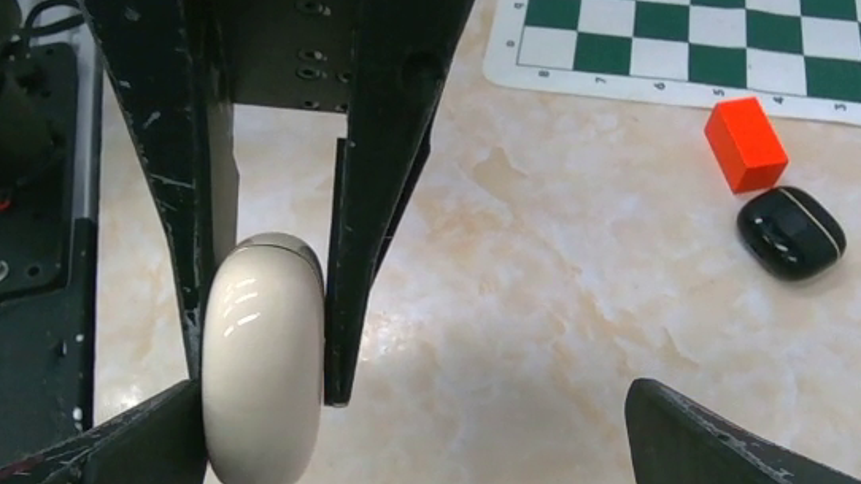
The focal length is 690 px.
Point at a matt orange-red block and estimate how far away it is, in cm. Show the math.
Position in the image: (739, 134)
Opposite edges: (724, 102), (766, 188)
Size in pixels = sqrt((766 - 724)**2 + (188 - 102)**2) = 96 px
Real size ~ 5.6 cm
Distance from the camera = focal length * real size / size in pixels = 690 * 5.6 / 96 = 40.2 cm
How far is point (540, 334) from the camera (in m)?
0.368
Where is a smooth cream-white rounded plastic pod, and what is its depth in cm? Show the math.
Position in the image: (267, 305)
Opposite edges: (202, 364), (321, 364)
Size in pixels = 321 - 202 = 119 px
Real size ~ 2.3 cm
Distance from the camera = focal length * real size / size in pixels = 690 * 2.3 / 119 = 13.3 cm
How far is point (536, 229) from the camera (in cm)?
39.8
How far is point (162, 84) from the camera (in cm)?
12.2
